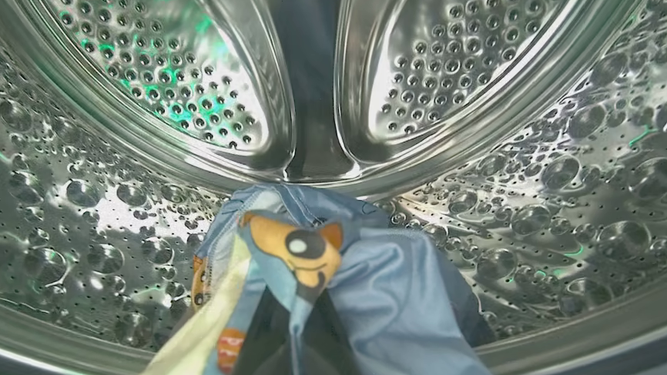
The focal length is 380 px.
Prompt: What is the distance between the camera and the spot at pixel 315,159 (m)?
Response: 0.339 meters.

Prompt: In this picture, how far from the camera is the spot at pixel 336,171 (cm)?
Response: 34.3 centimeters.

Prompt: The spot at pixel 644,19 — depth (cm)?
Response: 23.9 centimeters.

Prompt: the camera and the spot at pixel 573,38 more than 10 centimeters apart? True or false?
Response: True.

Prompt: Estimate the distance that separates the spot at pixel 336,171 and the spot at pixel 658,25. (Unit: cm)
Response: 22.2 centimeters.

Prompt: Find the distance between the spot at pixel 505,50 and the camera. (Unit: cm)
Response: 28.4 centimeters.

